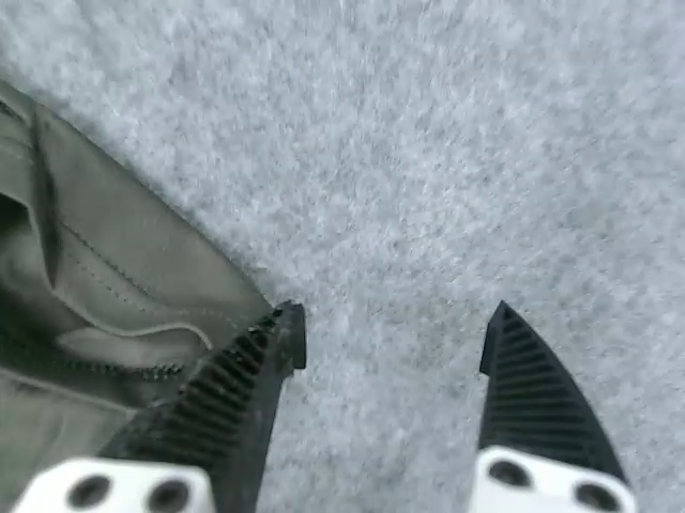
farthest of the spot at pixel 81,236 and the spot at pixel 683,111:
The spot at pixel 683,111.
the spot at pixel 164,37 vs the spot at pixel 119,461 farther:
The spot at pixel 164,37.
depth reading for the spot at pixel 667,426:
225 mm.
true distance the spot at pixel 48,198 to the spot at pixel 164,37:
64 mm.
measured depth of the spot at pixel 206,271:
160 mm.
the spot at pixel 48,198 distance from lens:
150 mm.
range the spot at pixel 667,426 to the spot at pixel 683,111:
142 mm.
